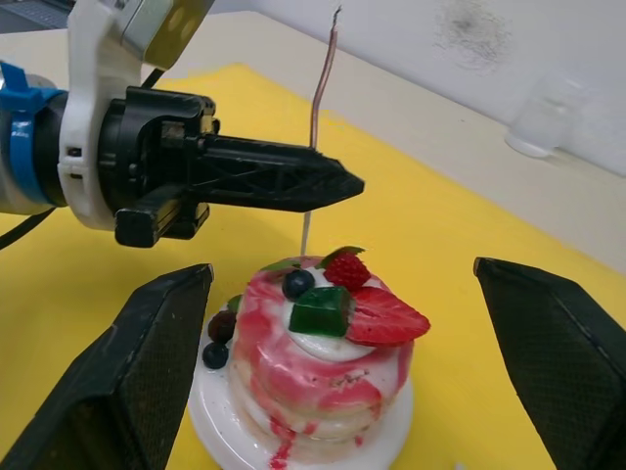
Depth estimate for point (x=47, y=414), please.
Roughly 5.2 cm from the viewpoint.
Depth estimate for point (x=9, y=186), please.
Roughly 14.9 cm from the viewpoint.
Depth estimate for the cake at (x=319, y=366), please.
Roughly 14.7 cm from the viewpoint.
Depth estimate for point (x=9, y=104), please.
Roughly 13.9 cm from the viewpoint.
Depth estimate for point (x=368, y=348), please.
Roughly 15.1 cm from the viewpoint.
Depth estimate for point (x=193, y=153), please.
Roughly 14.7 cm from the viewpoint.
